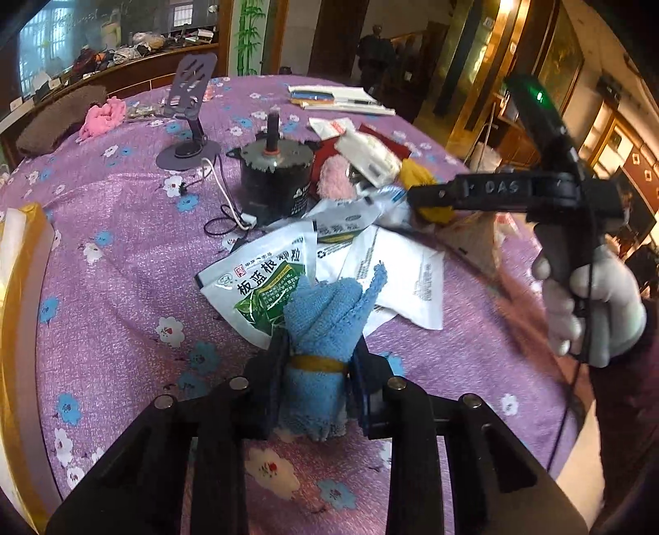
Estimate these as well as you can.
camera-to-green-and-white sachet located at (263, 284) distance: 144mm
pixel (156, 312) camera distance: 136mm
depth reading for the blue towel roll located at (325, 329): 99mm
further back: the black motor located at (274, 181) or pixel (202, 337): the black motor located at (274, 181)
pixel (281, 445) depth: 108mm
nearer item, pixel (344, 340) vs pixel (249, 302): pixel (344, 340)
